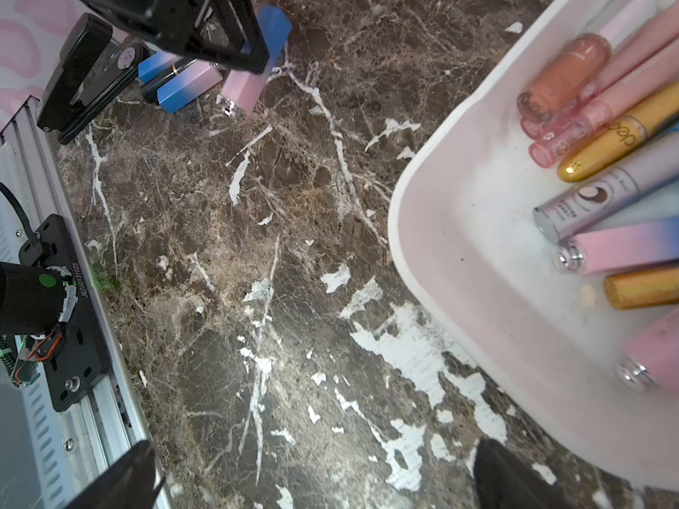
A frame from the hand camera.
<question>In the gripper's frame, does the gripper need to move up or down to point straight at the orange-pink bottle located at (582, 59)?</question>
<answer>Up</answer>
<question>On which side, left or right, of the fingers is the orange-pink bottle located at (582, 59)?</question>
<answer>Right</answer>
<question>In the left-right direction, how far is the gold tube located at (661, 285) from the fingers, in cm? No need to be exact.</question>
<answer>17 cm to the right</answer>
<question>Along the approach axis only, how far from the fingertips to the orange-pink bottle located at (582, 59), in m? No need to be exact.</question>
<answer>0.14 m</answer>
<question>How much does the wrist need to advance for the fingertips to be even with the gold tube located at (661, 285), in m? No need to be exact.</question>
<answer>0.08 m</answer>
